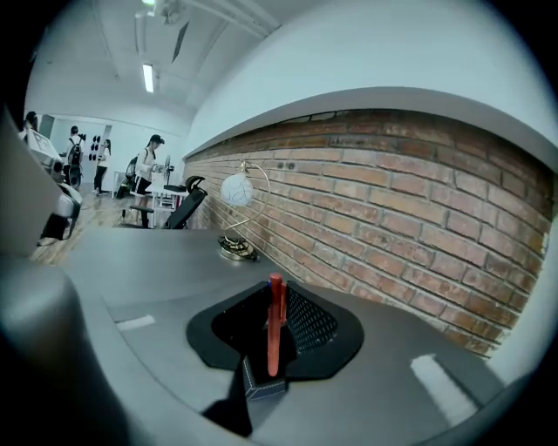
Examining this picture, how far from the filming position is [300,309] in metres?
0.084

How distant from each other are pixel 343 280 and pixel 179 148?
180.67 inches

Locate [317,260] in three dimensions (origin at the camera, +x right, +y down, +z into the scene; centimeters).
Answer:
(14.0, 15.4, 45.9)

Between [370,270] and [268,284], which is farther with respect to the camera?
[370,270]

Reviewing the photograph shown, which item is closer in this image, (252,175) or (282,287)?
(282,287)

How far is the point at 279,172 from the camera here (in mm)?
620

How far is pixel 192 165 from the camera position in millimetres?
2412

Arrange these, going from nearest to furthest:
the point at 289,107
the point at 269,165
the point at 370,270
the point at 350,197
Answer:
the point at 370,270 < the point at 350,197 < the point at 289,107 < the point at 269,165

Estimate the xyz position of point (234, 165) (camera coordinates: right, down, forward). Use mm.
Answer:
(-359, -412, 963)

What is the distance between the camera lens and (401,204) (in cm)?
29.0

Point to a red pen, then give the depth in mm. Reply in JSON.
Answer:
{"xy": [275, 326], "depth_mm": 105}

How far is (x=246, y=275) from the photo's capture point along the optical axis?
0.442m

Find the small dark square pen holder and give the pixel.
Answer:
(262, 385)

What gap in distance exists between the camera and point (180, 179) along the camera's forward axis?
10.851 ft

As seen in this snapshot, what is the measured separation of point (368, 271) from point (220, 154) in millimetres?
1503

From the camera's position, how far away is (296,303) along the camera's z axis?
88 millimetres

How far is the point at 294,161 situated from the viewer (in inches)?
22.11

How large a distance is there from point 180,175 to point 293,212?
4.252m

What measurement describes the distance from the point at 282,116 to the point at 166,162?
13.341 ft
